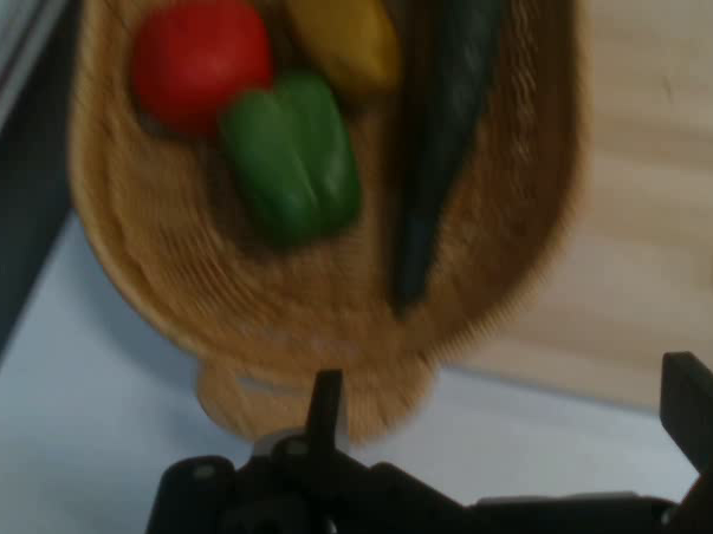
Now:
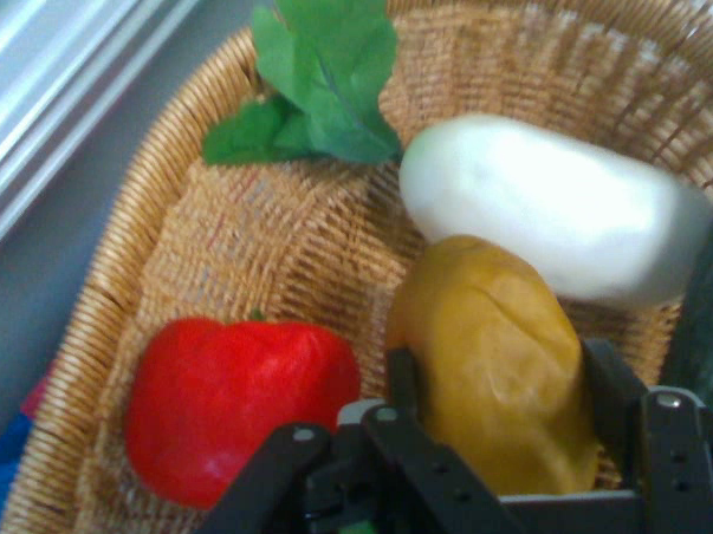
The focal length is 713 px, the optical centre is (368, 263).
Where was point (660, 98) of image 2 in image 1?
out of view
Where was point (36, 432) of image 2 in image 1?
[79, 76]
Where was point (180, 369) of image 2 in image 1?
[153, 31]
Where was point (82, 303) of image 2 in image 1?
[87, 3]
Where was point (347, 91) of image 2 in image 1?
out of view
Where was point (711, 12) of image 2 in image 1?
out of view
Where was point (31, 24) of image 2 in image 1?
out of view
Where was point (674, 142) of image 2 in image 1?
out of view
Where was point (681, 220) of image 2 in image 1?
out of view
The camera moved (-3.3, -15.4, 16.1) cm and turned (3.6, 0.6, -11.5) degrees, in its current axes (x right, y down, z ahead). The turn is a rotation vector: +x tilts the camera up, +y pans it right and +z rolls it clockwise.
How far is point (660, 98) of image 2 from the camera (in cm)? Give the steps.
Same point in image 1: out of view, so can't triangulate
Depth by eye ≈ 29.6 cm
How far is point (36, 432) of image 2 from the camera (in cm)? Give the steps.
Same point in image 1: (79, 76)
Lens distortion: small
Corrected for the turn = (79, 76) rotated by (-3.6, -0.6, 11.5) degrees = (113, 69)
Shift in y = 69 − 432 = -363 px
Pixels from centre = 69 − 263 = -194 px
Depth = (focal length × move down − pixels from centre × move ahead) ÷ shift = (713 × (-15.4) − (-194) × 16.1) ÷ (-363) = (-10980.2 − (-3123.4)) ÷ (-363) = -7856.8 ÷ (-363) = 21.6 cm
